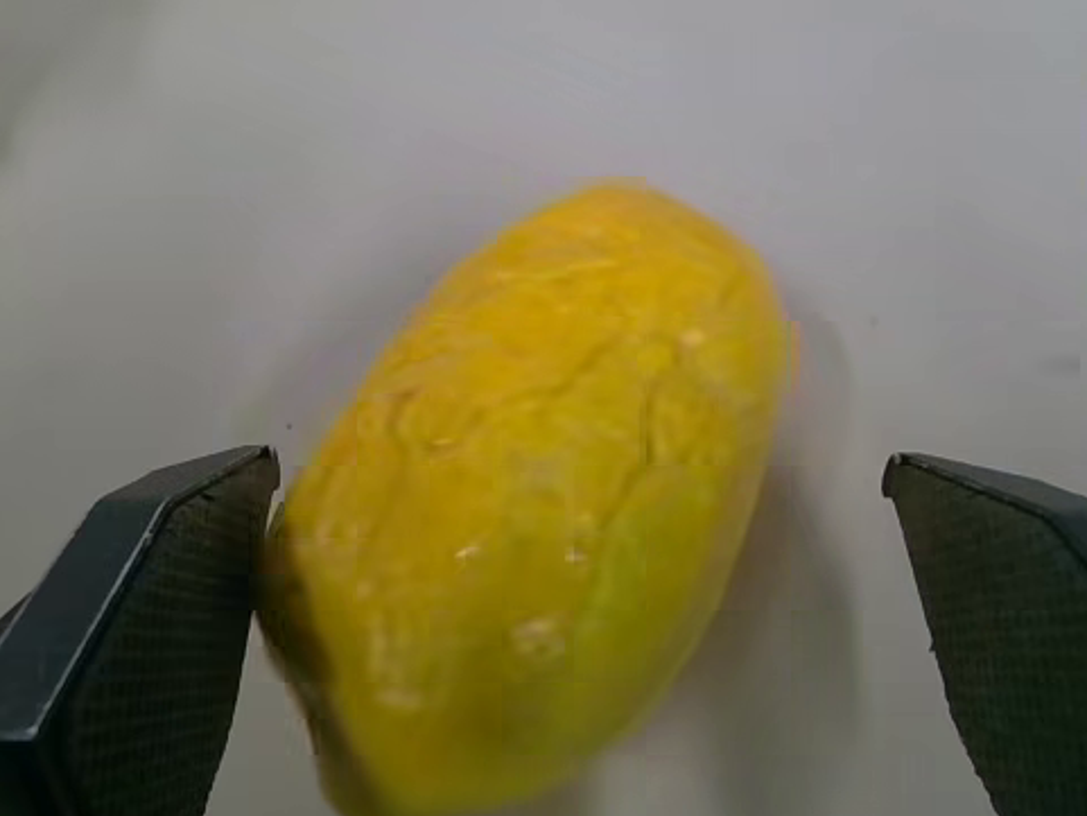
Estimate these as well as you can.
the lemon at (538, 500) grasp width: 4.2 centimetres
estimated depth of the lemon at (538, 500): 7.7 centimetres
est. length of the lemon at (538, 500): 7.5 centimetres
